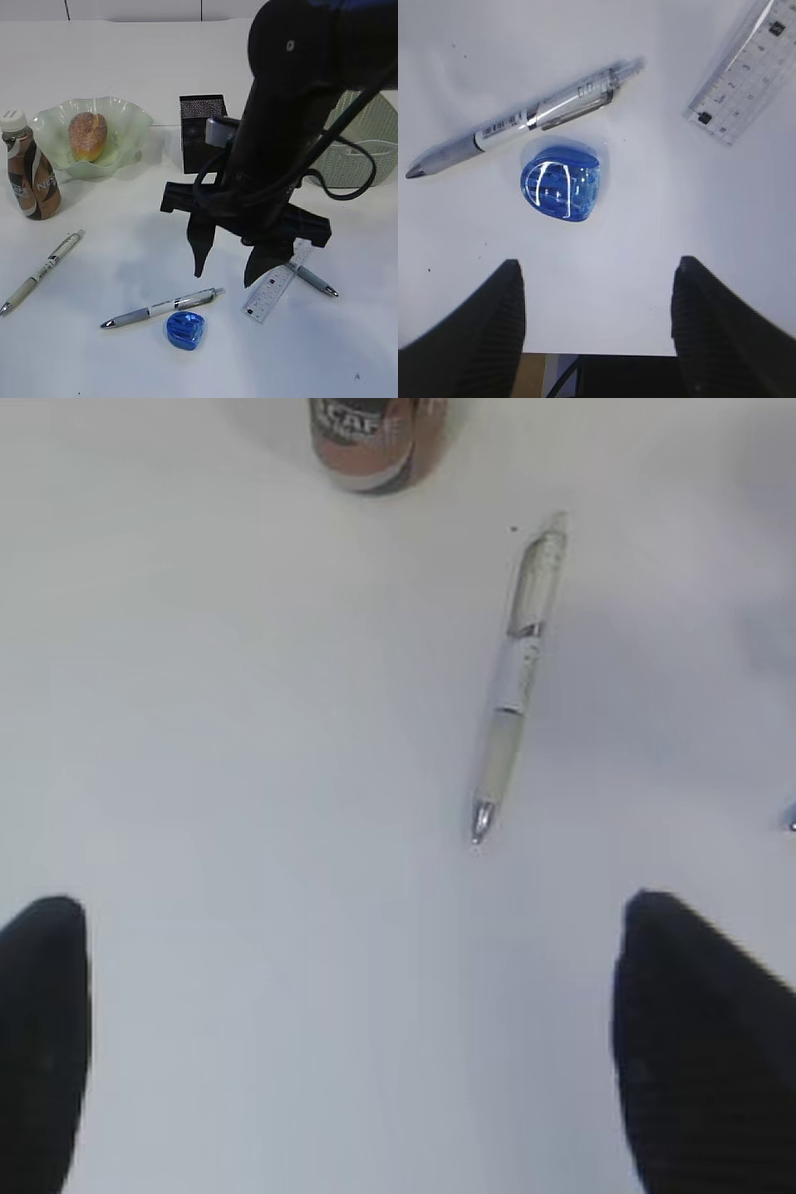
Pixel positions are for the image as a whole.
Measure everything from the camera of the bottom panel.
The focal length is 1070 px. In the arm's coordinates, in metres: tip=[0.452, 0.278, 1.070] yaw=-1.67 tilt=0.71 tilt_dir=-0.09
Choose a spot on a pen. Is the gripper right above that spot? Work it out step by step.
Pen: pixel (516, 683)
Where the gripper would land: (348, 1040)
Error right in the picture ~ 0.067 m
Error up in the picture ~ 0.135 m
Picture right, in the arm's axes = (cos(yaw), sin(yaw)) = (cos(-1.67), sin(-1.67)) = (-0.099, -0.995)
Picture up, in the arm's axes = (-sin(yaw), cos(yaw)) = (0.995, -0.099)
Move = error right * picture right + error up * picture up = 0.067 * (-0.099, -0.995) + 0.135 * (0.995, -0.099) = (0.128, -0.080) m
Target = tip + move = (0.452, 0.278) + (0.128, -0.080) = (0.580, 0.198) m
Length of the move = sqrt(0.128**2 + (-0.080)**2) = 0.151 m
Lined up (within 0.02 m)? 0.151 >= 0.02, so no
